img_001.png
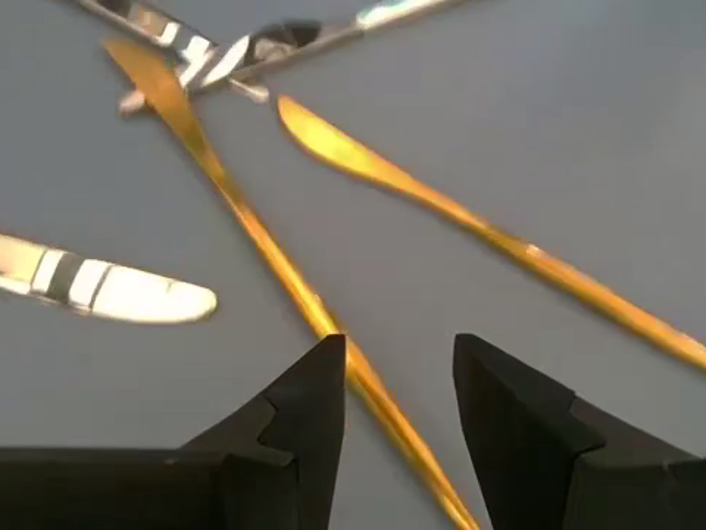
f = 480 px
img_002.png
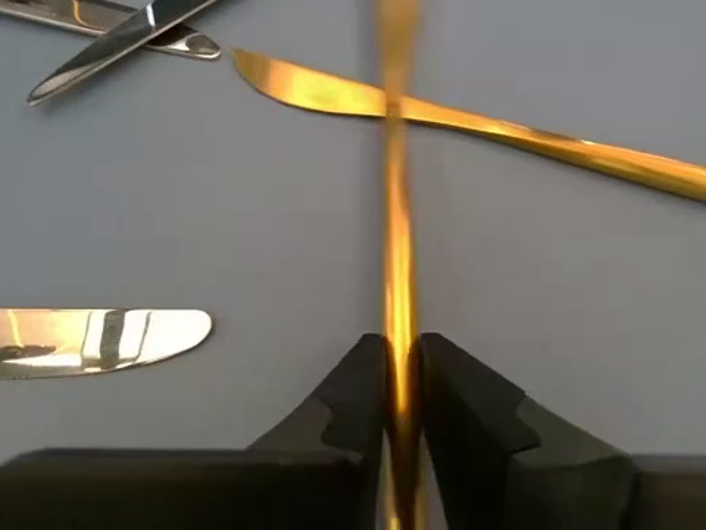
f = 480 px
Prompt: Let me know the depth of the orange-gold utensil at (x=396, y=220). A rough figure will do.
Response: Around 0.12 m.

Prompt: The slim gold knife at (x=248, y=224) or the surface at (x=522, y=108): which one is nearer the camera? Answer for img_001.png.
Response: The slim gold knife at (x=248, y=224).

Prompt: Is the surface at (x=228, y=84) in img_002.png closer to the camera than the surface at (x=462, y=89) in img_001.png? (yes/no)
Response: Yes.

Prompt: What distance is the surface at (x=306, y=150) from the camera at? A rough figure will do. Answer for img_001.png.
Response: Around 0.19 m.

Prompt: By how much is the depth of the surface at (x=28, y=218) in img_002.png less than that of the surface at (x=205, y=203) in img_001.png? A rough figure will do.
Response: 0.04 m.

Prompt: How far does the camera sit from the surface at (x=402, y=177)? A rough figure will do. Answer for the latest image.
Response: Around 0.13 m.

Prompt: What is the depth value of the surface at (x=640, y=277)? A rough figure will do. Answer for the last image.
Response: Around 0.12 m.

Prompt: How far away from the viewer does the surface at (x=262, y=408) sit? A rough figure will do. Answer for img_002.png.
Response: Around 0.11 m.

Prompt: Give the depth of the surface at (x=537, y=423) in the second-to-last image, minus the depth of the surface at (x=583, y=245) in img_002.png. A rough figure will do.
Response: -0.05 m.

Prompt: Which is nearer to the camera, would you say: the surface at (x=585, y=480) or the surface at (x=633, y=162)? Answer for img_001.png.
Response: The surface at (x=585, y=480).

